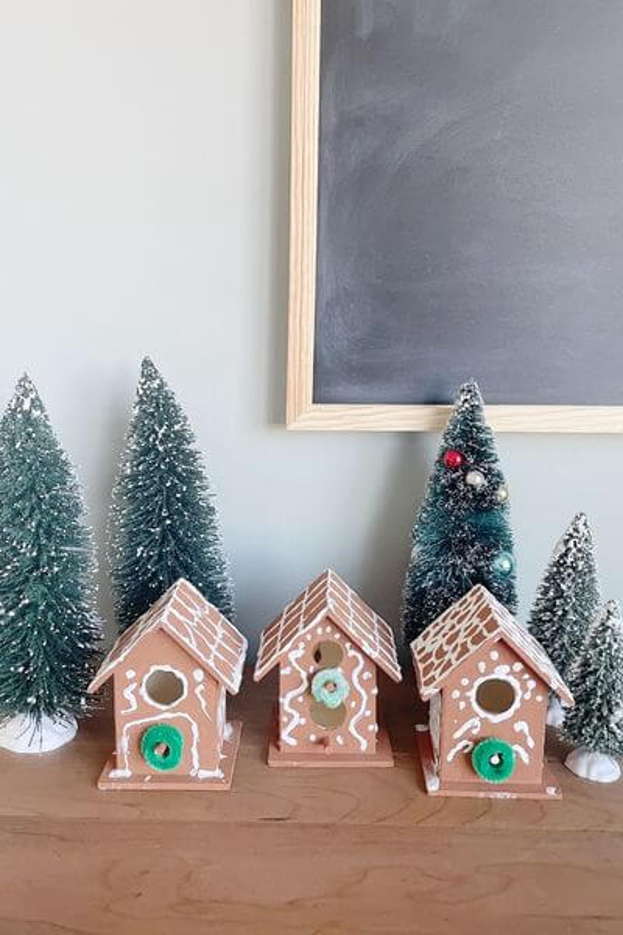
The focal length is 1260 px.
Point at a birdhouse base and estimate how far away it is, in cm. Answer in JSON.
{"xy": [178, 778], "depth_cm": 81.2}
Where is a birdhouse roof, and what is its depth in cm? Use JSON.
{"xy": [472, 638], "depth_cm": 80.8}
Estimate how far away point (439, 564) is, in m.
0.889
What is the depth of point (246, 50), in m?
0.890
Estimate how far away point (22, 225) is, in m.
0.917
